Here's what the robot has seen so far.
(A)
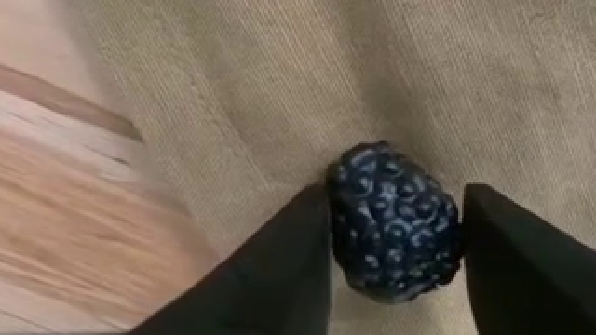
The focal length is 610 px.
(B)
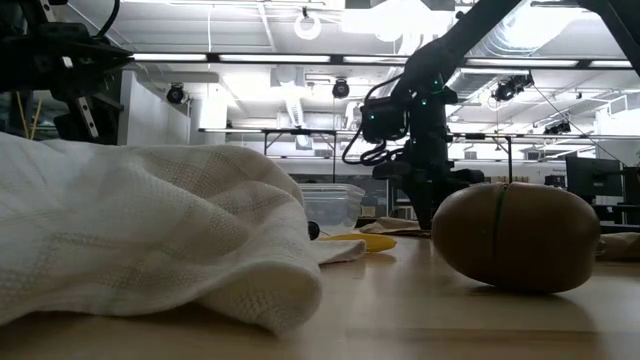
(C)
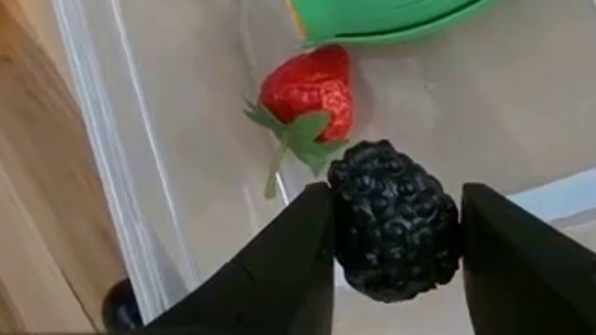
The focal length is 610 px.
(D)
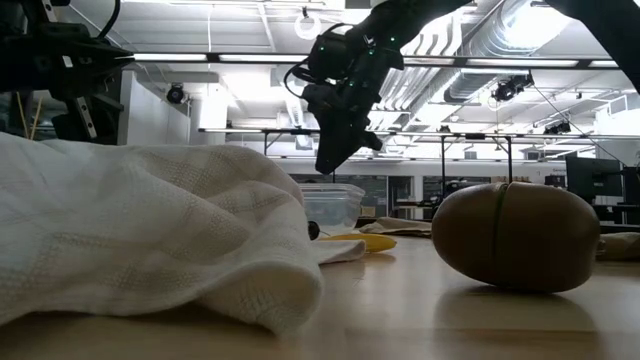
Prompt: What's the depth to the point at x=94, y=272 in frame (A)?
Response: I'd estimate 132 mm.

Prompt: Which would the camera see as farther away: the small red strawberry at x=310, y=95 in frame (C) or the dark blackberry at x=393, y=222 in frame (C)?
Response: Probably the small red strawberry.

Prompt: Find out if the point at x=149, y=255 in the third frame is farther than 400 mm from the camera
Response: No

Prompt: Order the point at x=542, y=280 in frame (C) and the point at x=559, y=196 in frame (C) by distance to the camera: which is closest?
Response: I'd say the point at x=542, y=280 in frame (C).

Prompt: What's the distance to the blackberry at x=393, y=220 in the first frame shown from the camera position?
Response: Approximately 97 mm.

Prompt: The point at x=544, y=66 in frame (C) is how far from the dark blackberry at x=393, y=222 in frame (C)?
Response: My estimate is 120 mm.

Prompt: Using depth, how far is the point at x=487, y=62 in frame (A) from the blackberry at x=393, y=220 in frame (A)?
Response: It's about 29 mm.

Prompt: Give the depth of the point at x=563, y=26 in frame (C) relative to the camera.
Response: Depth: 186 mm.

